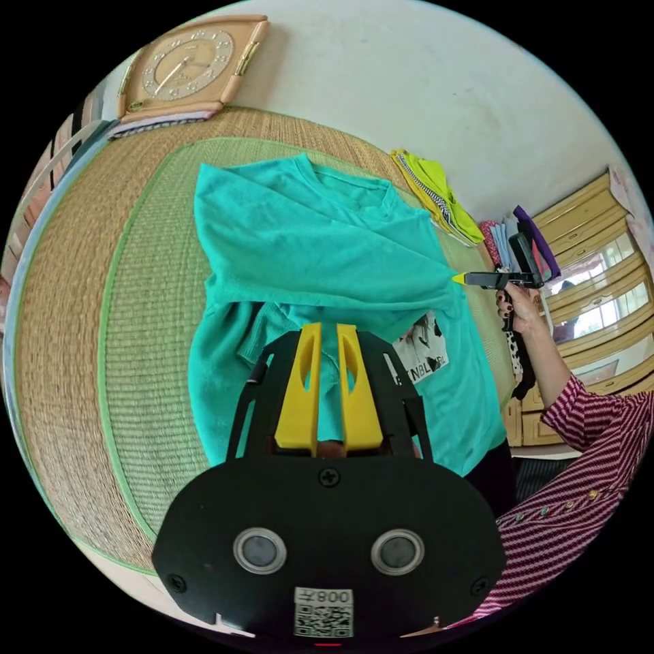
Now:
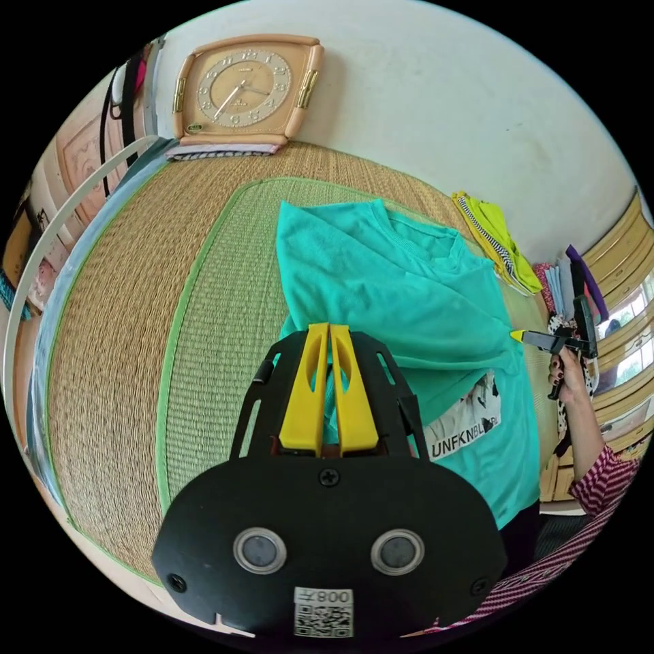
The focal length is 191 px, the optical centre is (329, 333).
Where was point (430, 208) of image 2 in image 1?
[365, 161]
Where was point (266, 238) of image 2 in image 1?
[192, 192]
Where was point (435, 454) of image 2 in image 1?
hidden
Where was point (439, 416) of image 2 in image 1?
hidden
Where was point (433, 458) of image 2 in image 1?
hidden
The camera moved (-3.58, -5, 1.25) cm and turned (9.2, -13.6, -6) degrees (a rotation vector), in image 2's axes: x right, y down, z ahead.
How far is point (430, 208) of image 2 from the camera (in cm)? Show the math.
In image 1: (365, 161)
Lens distortion: too large to triangulate
Depth by eye ≈ 44.7 cm
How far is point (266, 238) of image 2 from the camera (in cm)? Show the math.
In image 1: (192, 192)
Lens distortion: too large to triangulate
Depth by eye ≈ 24.7 cm
